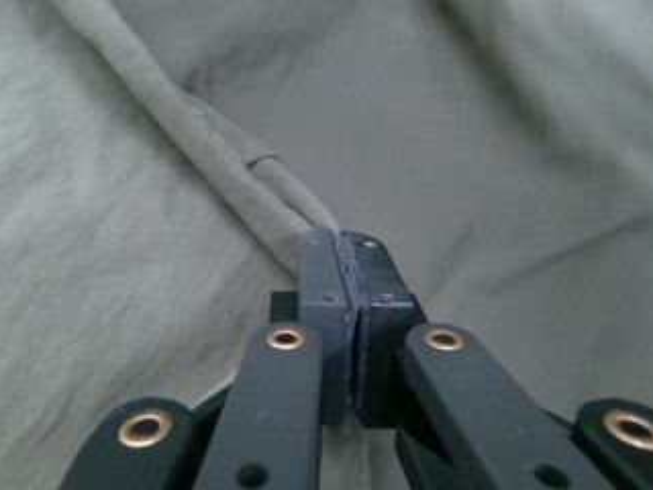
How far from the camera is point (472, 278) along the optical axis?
0.170 meters

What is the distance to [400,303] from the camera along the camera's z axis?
0.272 feet

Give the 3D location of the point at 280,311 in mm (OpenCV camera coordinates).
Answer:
(-10, 14, 91)

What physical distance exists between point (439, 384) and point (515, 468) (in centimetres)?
1.6

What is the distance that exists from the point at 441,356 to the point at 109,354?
101mm

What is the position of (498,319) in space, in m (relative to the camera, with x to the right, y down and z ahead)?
(0.063, 0.028, 0.168)

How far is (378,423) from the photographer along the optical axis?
3.37 inches

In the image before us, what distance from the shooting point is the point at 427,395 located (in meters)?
0.066

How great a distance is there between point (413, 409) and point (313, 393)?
23 millimetres

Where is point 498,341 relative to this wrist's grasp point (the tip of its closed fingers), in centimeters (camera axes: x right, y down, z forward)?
(6.0, 2.9, 5.3)

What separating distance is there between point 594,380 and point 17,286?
196mm

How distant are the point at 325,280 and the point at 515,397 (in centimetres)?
4.0

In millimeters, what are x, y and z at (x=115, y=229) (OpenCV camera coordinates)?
(-76, -5, 153)

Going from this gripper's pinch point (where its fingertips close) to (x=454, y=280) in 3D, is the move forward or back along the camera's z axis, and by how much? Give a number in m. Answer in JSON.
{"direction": "forward", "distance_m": 0.056}

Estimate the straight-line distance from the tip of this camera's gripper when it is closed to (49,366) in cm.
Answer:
9.8

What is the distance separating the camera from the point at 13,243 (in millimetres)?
140

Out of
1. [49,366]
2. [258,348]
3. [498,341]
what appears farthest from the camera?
[498,341]

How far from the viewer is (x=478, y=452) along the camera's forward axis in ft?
0.174

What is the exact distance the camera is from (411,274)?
167mm

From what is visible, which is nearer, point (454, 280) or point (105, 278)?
point (105, 278)

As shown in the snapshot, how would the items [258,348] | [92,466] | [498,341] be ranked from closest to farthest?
[92,466] → [258,348] → [498,341]

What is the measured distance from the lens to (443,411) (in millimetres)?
61

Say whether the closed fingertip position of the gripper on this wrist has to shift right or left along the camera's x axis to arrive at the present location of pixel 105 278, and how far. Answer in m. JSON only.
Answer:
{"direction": "left", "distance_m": 0.076}

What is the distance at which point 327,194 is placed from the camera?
0.176m

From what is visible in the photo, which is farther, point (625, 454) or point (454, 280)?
point (454, 280)

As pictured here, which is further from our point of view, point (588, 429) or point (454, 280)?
point (454, 280)

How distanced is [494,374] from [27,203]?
0.521 feet
